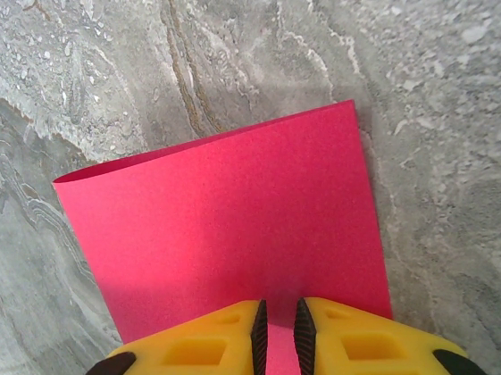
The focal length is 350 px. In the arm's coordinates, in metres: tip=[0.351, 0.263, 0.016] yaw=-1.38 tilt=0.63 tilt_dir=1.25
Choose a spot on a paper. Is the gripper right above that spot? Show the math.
Paper: pixel (255, 212)
Going straight down, the gripper lands at: (285, 314)
Error right in the picture ≈ -0.002 m
Error up in the picture ≈ 0.029 m
Picture right, in the arm's axes = (cos(yaw), sin(yaw)) = (cos(-1.38), sin(-1.38)) = (0.190, -0.982)
Picture up, in the arm's axes = (-sin(yaw), cos(yaw)) = (0.982, 0.190)
Move = error right · picture right + error up · picture up = -0.002 · (0.190, -0.982) + 0.029 · (0.982, 0.190) = (0.028, 0.007) m
Target = tip + move = (0.351, 0.263) + (0.028, 0.007) = (0.379, 0.270) m
Distance to move = √(0.028² + 0.007²) = 0.029 m
Lined up (within 0.02 m)? 0.029 ≥ 0.02, so no
